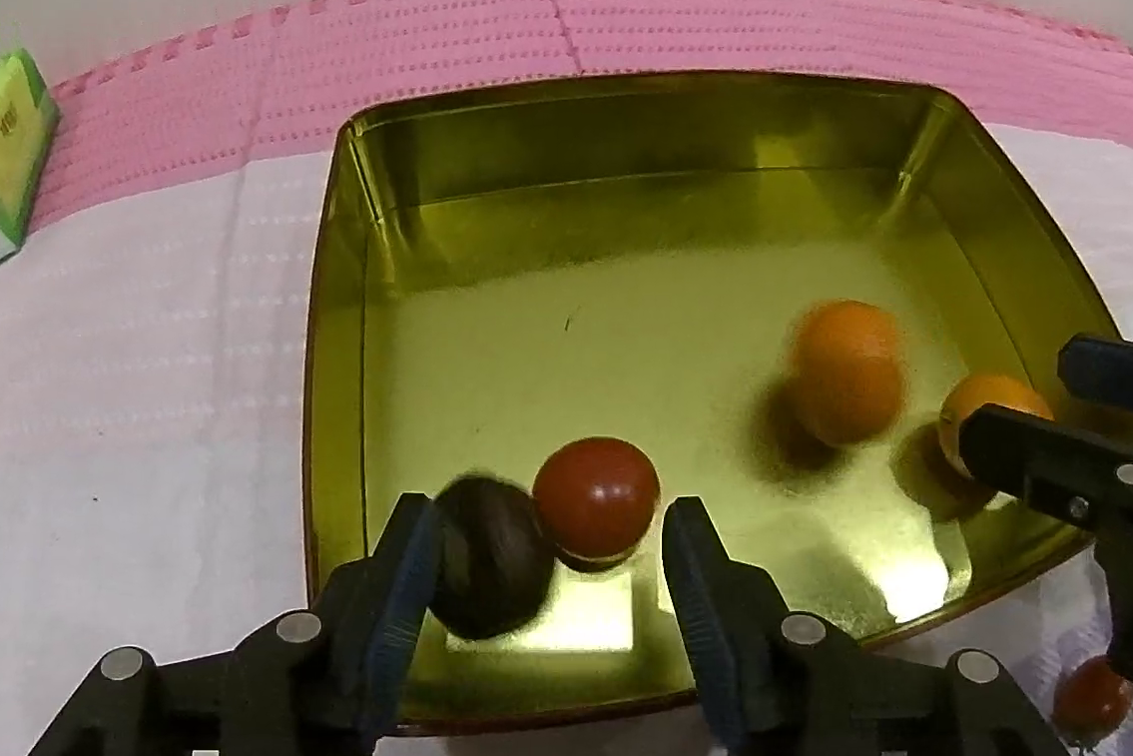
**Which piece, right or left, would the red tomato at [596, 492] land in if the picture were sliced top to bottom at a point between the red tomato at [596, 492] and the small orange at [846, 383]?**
Left

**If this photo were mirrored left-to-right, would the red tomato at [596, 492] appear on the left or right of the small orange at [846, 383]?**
Right

